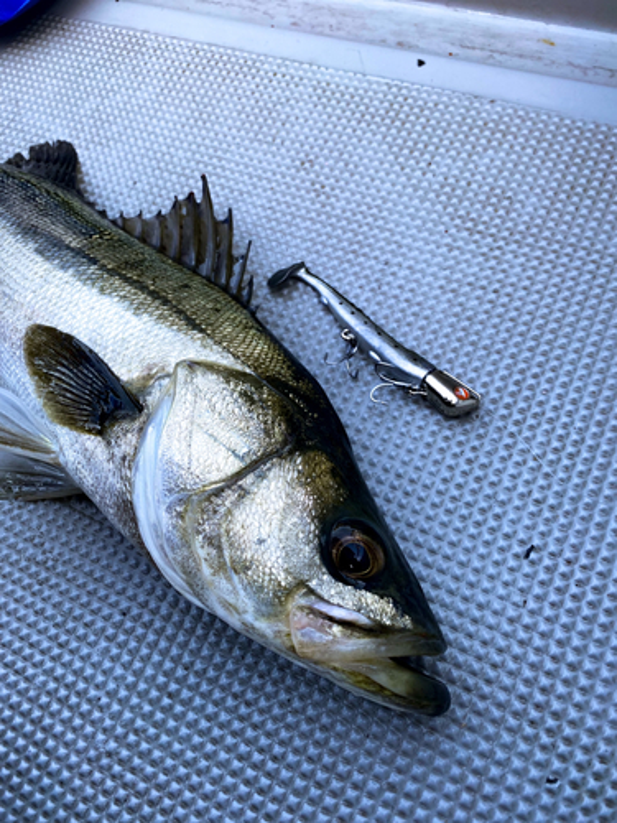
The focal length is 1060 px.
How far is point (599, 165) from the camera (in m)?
0.497
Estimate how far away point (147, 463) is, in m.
0.384
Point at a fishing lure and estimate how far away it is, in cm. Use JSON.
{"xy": [387, 351], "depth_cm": 44.9}
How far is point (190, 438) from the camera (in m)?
0.375
